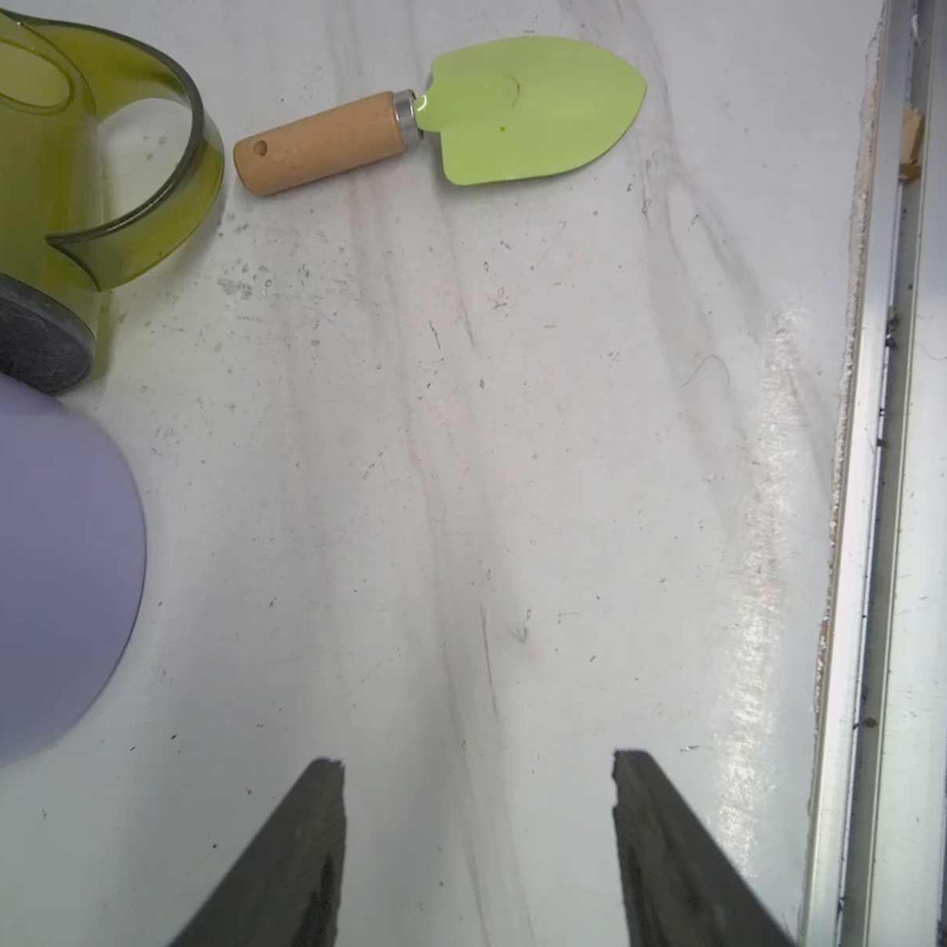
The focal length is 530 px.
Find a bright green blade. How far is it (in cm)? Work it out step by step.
Location: (530, 103)
Endpoints: (416, 120), (643, 93)
Apparent size = √((643 − 416)² + (120 − 93)²) = 229 px
True size ≈ 10.1 cm
Depth = focal length × true size ÷ apparent size = 530 × 10.1 ÷ 229 = 23.4 cm
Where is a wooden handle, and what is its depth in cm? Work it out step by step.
Location: (346, 136)
Endpoints: (238, 173), (398, 120)
Apparent size = √((398 − 238)² + (173 − 120)²) = 169 px
True size ≈ 7.6 cm
Depth = focal length × true size ÷ apparent size = 530 × 7.6 ÷ 169 = 23.8 cm
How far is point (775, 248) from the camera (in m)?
0.219
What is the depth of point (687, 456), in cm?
21.1
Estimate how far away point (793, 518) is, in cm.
20.2
